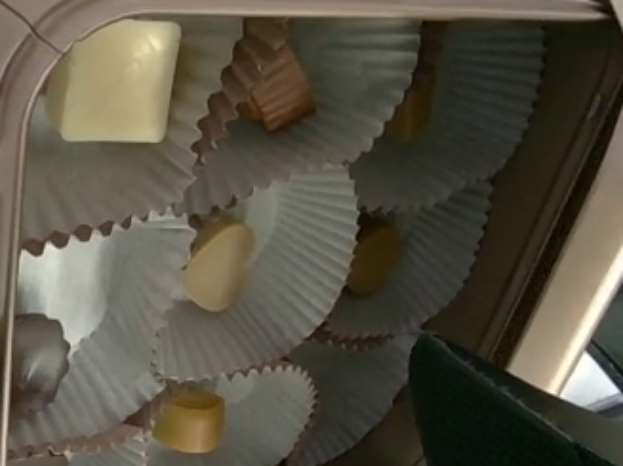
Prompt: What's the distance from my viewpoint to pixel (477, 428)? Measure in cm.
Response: Approximately 12.0 cm

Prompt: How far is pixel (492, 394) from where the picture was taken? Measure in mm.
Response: Approximately 114 mm

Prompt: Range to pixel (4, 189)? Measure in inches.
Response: Approximately 4.3 in

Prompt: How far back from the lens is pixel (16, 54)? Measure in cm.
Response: Approximately 10.1 cm

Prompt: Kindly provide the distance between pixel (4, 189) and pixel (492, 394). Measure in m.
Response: Approximately 0.079 m

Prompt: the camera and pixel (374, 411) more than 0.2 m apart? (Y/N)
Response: Y

